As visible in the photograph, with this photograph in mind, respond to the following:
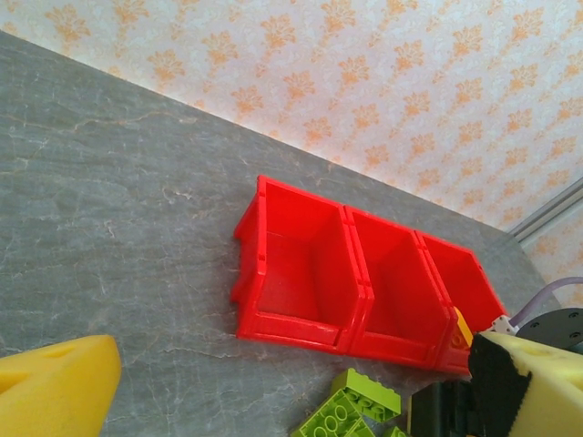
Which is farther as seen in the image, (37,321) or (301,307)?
(301,307)

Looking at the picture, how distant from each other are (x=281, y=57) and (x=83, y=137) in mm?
325

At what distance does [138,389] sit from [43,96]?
1.273ft

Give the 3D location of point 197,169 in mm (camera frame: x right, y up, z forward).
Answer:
(-125, 69, 498)

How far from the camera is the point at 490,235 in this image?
0.828 metres

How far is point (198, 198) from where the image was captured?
1.518 feet

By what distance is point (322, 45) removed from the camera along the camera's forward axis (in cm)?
57.5

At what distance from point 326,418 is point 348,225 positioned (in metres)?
0.211

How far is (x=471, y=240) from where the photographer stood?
0.761m

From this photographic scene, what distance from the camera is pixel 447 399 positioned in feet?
1.072

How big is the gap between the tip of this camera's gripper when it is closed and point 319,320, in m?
0.333

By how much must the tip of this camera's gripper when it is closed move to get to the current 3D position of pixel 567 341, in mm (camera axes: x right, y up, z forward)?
(189, -48, 146)

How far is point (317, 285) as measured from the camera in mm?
439

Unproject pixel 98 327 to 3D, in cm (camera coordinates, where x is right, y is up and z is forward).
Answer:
(-16.0, -9.2, 30.3)

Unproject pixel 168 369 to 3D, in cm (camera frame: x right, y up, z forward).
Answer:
(-10.2, -12.9, 30.7)

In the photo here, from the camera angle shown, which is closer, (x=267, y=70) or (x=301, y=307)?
(x=301, y=307)

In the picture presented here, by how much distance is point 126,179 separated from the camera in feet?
1.397

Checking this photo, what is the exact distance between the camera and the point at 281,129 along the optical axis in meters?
0.669

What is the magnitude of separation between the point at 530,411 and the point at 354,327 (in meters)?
0.305

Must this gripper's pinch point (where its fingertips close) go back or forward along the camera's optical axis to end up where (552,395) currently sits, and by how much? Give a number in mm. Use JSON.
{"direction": "back", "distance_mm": 29}

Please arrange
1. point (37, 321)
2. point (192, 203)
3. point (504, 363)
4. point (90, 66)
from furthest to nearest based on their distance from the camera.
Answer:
1. point (90, 66)
2. point (192, 203)
3. point (37, 321)
4. point (504, 363)

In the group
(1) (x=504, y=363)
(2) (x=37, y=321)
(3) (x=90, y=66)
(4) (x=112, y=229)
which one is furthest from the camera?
(3) (x=90, y=66)

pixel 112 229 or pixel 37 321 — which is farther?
pixel 112 229

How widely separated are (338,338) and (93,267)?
0.815 ft

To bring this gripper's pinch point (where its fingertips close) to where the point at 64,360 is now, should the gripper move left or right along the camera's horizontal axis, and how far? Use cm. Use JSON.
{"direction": "left", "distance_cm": 4.9}

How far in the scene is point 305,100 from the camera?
0.639 metres

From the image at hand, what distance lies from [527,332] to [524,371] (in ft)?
0.824
